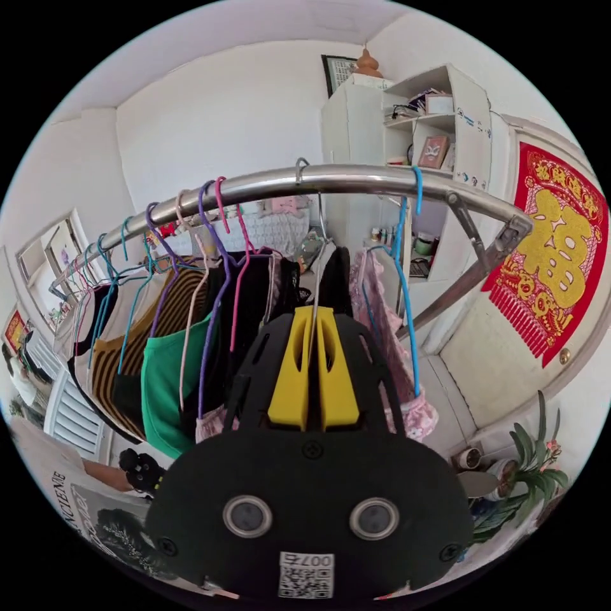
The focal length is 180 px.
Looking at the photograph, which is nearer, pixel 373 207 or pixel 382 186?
pixel 382 186

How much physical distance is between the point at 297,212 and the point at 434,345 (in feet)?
5.53

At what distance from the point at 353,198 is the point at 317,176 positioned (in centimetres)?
124.0

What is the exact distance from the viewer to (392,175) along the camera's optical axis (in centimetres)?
11.3

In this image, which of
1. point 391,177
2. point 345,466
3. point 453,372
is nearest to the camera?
point 345,466

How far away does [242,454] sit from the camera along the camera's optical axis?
1.66 inches

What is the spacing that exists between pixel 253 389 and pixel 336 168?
0.17 meters

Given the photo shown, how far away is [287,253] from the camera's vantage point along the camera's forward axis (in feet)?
5.65

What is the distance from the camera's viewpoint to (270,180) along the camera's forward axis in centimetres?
12.7

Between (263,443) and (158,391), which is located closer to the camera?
(263,443)

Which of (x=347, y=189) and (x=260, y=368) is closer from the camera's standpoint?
(x=260, y=368)

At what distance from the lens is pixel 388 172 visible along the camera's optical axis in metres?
0.11

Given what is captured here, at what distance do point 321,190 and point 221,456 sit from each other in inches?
7.04

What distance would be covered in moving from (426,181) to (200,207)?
21.1 cm

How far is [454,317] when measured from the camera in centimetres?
99.2

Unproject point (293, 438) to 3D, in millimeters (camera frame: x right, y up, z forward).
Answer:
(-4, -39, 47)

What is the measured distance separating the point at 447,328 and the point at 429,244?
61.6 cm

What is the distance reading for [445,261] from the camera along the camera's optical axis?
0.74m

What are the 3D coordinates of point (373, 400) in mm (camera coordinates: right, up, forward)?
(26, -34, 62)

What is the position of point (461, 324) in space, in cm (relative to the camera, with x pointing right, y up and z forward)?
(108.9, -8.7, 97.3)

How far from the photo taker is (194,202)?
137 millimetres

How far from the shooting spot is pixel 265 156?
4.171 feet

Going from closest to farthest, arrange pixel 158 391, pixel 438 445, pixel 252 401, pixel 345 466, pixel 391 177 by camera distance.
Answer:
pixel 345 466 → pixel 252 401 → pixel 391 177 → pixel 158 391 → pixel 438 445
